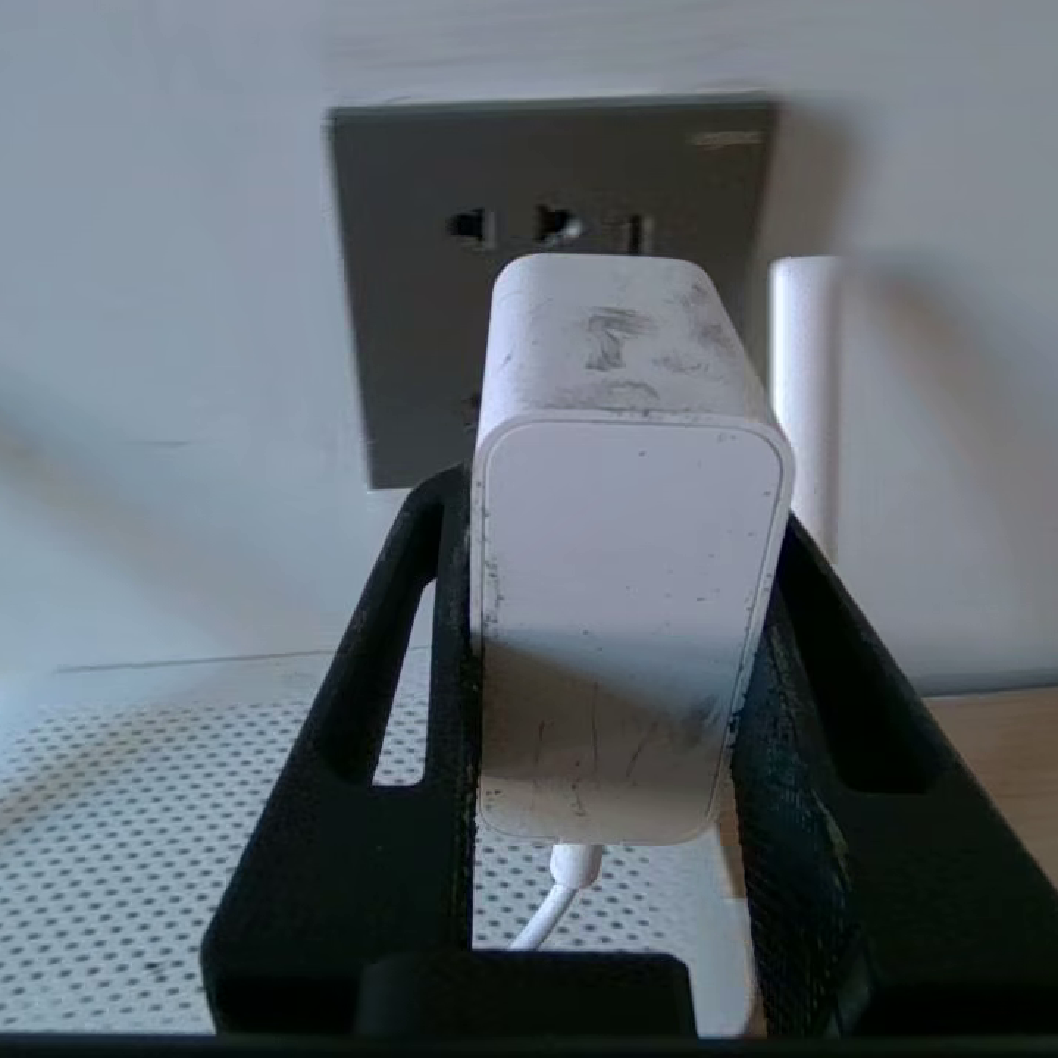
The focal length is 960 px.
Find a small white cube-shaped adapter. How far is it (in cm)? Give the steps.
Pixel: (635, 468)
Endpoints: (472, 543), (776, 557)
Apparent size = √((776 − 472)² + (557 − 543)²) = 304 px
True size ≈ 3.0 cm
Depth = focal length × true size ÷ apparent size = 960 × 3.0 ÷ 304 = 9.5 cm
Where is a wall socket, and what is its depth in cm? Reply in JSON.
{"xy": [479, 181], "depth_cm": 19.3}
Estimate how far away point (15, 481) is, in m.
0.245
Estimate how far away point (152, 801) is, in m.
0.261
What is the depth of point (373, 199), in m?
0.194
